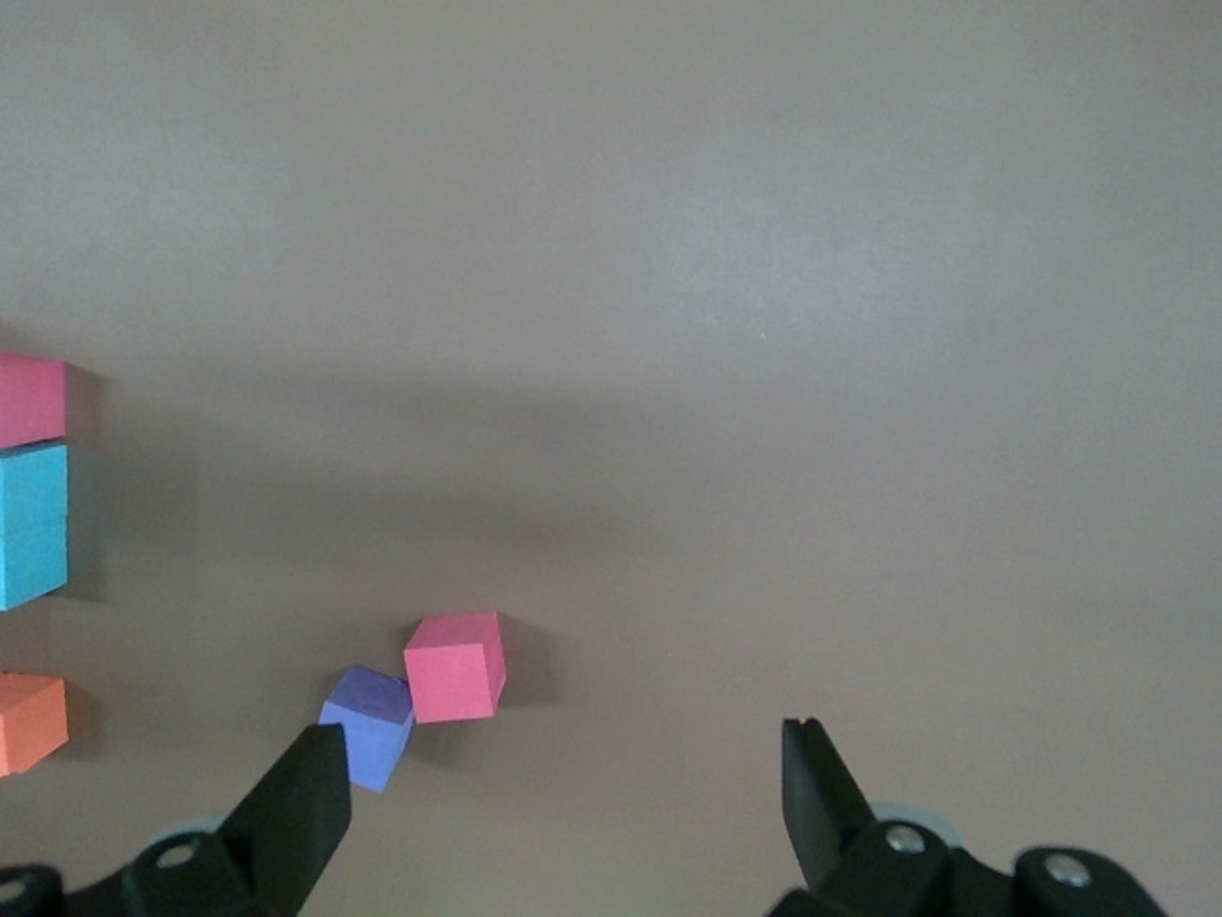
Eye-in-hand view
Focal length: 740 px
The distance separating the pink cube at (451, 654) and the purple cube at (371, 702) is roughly 9 cm.
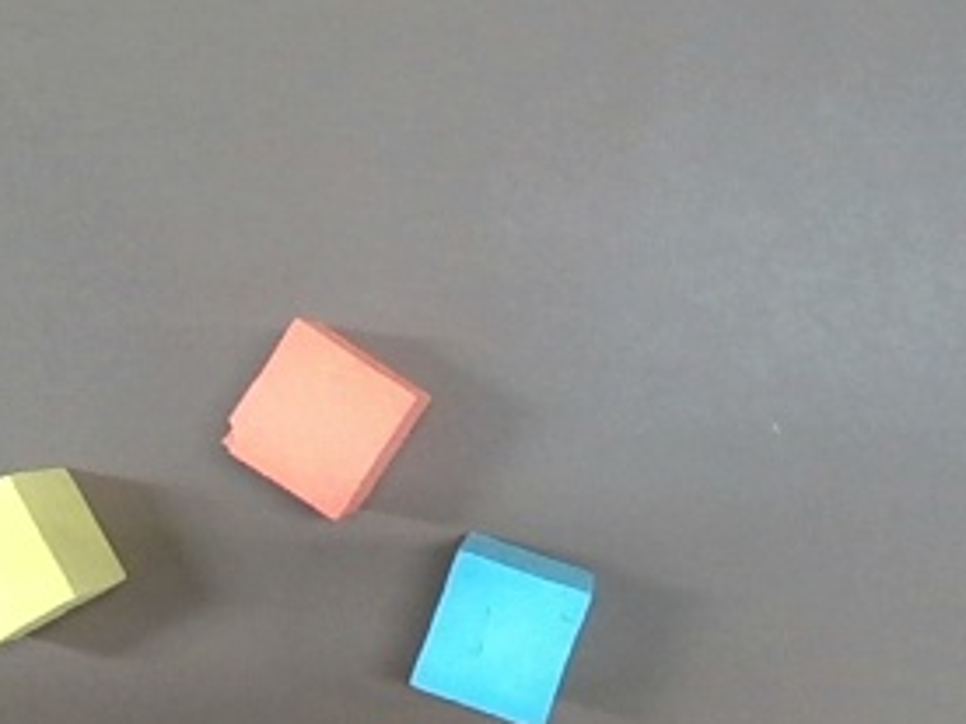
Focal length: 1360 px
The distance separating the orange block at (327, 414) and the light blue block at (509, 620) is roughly 11 cm.
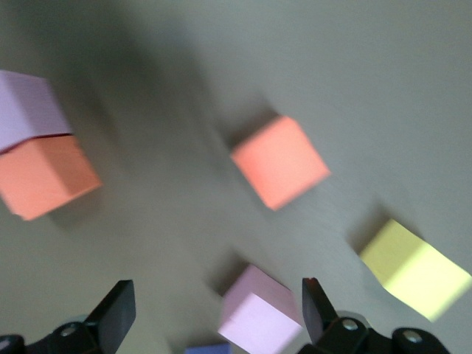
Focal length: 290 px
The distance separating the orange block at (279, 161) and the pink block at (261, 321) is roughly 16 cm.
